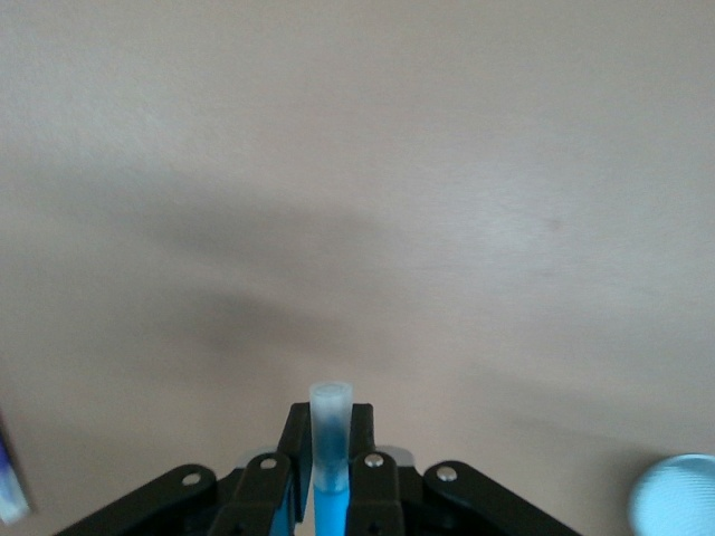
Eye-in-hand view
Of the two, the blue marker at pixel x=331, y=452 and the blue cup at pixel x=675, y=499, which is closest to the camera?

the blue marker

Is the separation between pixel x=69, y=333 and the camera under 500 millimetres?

yep

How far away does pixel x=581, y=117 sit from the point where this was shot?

281 millimetres

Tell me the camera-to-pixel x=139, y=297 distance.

303 millimetres

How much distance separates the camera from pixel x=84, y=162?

294 millimetres

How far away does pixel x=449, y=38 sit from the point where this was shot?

278 millimetres

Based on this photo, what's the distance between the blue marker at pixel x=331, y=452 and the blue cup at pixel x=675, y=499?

291 millimetres

